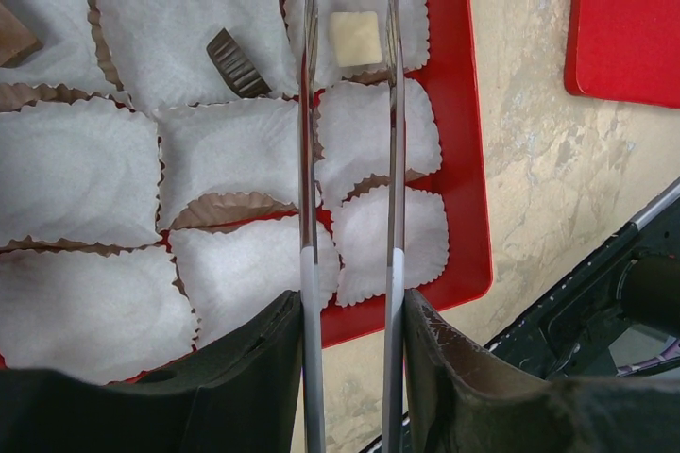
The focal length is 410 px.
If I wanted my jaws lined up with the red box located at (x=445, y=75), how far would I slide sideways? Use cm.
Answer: 4.8 centimetres right.
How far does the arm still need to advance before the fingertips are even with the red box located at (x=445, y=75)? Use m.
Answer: About 0.139 metres.
